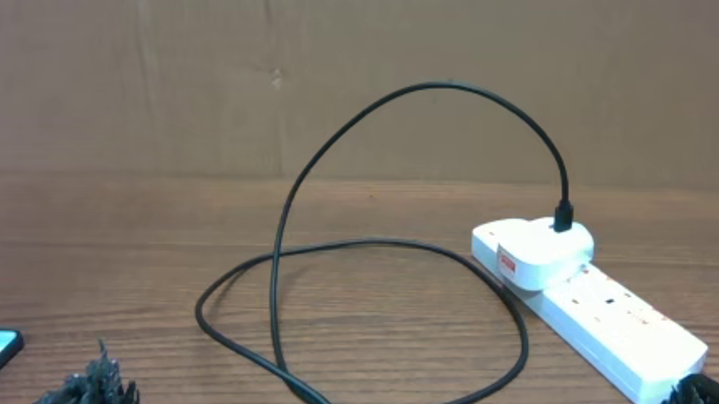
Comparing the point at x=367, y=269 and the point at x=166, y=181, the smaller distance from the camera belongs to the point at x=367, y=269.
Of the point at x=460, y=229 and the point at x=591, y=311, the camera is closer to the point at x=591, y=311.
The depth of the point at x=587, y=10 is five hundred twenty-eight millimetres.
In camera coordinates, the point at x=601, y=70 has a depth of five hundred fifty millimetres.
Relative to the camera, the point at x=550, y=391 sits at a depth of three hundred twenty-seven millimetres.
